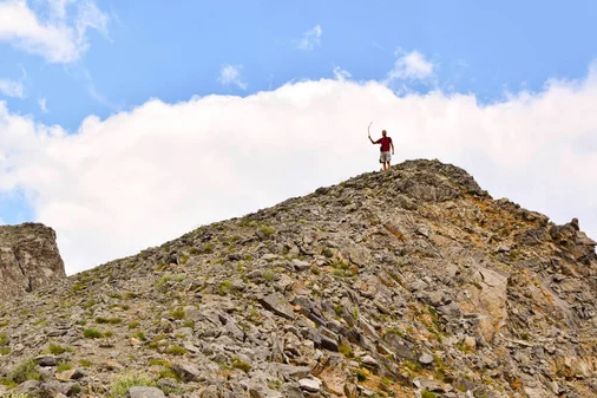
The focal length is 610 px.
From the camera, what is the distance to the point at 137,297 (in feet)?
69.0

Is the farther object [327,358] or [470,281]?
[470,281]

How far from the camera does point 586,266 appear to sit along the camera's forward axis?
32.0 metres

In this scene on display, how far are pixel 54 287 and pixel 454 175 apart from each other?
22665 millimetres

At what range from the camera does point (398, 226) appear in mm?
28981

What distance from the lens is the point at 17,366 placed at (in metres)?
14.3

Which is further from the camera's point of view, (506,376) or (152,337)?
(506,376)

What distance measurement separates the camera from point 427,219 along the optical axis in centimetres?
3099

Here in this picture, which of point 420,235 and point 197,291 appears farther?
point 420,235

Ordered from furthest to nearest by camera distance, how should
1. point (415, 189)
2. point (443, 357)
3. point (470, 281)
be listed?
1. point (415, 189)
2. point (470, 281)
3. point (443, 357)

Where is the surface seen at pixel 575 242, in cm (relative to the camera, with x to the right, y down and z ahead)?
(1459, 231, 3276)

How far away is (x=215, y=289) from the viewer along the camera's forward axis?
795 inches

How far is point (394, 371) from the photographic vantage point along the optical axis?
18.6 m

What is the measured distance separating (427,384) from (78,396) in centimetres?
1045

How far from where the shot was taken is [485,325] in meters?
23.8

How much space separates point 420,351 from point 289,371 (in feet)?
20.8

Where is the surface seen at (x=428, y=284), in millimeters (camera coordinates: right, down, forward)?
(5361, 3501, 25370)

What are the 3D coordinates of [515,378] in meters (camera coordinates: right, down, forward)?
(7.44, 6.17, 21.25)

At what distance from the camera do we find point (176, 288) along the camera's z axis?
69.3ft

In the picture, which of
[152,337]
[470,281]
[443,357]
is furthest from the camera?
[470,281]

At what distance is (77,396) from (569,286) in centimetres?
2442

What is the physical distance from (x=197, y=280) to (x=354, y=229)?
923 centimetres

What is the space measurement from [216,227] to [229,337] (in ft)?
48.0
